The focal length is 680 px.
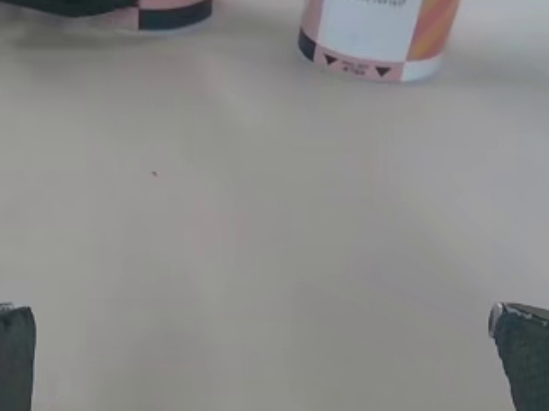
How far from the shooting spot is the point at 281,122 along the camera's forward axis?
9.85 inches

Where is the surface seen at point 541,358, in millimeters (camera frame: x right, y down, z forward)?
(35, 20, 93)

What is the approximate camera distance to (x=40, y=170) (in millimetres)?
208

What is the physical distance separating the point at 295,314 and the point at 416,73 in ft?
0.51

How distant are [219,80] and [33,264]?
0.406ft

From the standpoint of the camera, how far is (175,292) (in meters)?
0.17

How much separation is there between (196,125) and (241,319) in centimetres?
9.6

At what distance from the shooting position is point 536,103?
0.934ft

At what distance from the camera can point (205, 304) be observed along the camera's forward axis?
0.556 ft

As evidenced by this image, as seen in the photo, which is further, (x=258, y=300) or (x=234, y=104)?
(x=234, y=104)

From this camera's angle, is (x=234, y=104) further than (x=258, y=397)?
Yes

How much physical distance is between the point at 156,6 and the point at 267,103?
0.249 feet

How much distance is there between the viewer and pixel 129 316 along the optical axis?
0.16 meters

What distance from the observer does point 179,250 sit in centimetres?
18.6

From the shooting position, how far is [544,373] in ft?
0.30

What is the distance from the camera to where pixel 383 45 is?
0.29 meters

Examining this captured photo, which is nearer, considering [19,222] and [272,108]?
[19,222]

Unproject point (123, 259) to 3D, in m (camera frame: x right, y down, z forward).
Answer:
(-0.041, 0.014, 0.180)

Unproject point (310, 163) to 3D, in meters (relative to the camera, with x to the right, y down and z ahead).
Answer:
(0.012, -0.013, 0.230)

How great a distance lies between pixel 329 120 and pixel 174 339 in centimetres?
12.2

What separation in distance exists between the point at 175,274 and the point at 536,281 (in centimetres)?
9.8
